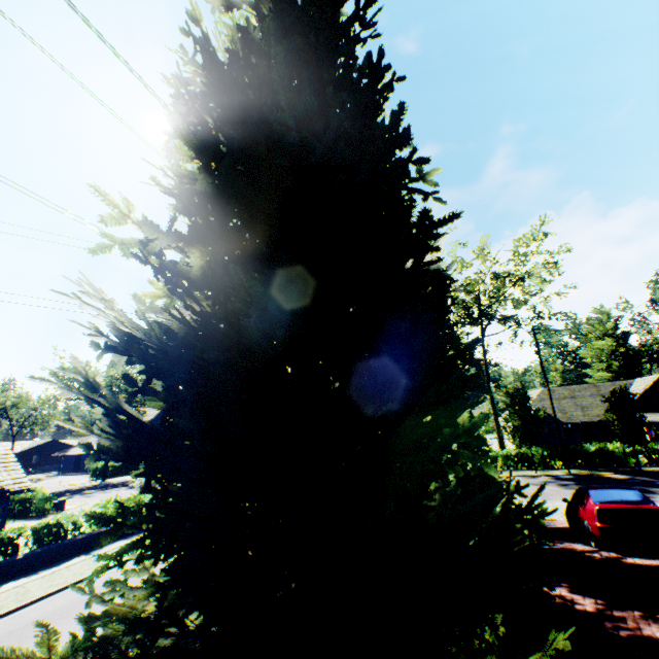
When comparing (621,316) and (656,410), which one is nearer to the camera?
(656,410)

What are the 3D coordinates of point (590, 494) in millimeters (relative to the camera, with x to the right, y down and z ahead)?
(8070, 5110, 10188)

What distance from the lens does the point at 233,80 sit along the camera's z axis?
2844 millimetres

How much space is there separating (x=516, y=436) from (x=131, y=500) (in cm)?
2957

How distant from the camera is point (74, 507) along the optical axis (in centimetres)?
2806

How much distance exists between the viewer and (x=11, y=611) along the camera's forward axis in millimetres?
11016

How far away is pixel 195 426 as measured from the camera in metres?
1.84

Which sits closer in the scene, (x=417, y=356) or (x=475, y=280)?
(x=417, y=356)

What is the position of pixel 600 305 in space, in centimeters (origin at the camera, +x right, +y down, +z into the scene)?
(5641, -503, 6850)

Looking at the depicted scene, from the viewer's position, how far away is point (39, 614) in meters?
10.8

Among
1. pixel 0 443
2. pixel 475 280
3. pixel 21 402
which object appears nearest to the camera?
pixel 475 280

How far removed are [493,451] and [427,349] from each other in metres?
35.6

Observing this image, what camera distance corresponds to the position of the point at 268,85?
250 cm

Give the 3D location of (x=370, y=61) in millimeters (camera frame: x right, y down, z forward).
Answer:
(327, -2154, 2646)

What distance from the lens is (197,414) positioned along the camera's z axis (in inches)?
76.9

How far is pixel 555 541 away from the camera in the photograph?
1086 centimetres

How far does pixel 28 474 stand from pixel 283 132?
300ft

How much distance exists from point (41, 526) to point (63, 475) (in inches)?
2297

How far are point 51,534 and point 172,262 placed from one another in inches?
819

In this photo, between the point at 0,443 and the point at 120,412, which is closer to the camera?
the point at 120,412

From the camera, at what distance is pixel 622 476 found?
2436cm

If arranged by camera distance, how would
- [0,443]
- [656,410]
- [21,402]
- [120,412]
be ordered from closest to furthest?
1. [120,412]
2. [656,410]
3. [21,402]
4. [0,443]

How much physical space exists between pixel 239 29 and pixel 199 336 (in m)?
3.08
